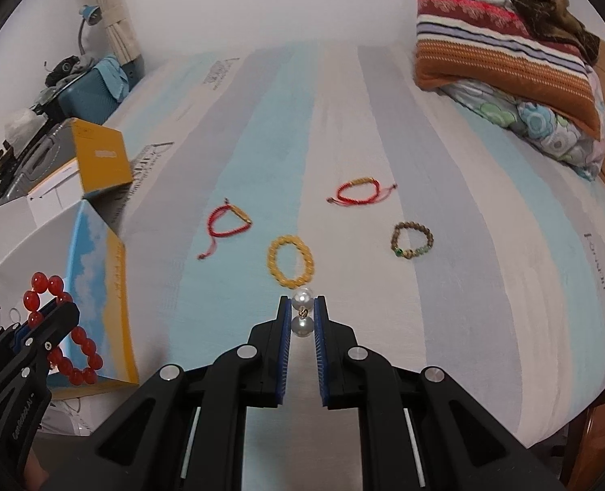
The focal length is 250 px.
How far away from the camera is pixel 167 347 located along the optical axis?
0.823 ft

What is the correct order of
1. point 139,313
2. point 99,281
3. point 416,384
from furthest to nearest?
point 139,313, point 99,281, point 416,384

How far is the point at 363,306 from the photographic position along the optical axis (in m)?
0.268

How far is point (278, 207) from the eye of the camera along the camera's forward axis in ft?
1.176

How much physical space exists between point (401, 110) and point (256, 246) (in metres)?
0.517

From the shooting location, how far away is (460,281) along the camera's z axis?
10.80 inches

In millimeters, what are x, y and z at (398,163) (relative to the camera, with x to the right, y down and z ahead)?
(171, -147, 407)

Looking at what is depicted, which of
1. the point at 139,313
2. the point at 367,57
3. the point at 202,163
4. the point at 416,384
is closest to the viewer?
the point at 416,384

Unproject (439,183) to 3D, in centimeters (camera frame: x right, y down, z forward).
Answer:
(23.6, -10.8, 37.6)

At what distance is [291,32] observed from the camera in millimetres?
786

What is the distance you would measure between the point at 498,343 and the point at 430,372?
0.915 ft

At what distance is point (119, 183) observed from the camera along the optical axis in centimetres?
37.0

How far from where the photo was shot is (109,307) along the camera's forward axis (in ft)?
0.777

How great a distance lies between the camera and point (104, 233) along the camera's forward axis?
0.913ft

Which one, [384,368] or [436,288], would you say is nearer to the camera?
[384,368]

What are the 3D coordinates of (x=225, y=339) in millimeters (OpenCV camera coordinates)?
(-87, 106, 258)

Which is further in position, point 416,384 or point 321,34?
point 321,34

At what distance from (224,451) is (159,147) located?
25.30 inches

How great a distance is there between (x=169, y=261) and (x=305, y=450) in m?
0.294

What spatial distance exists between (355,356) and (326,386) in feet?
0.042

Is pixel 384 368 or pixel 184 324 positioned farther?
pixel 184 324

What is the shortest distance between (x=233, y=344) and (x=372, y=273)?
181 mm

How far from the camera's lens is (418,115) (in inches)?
20.70
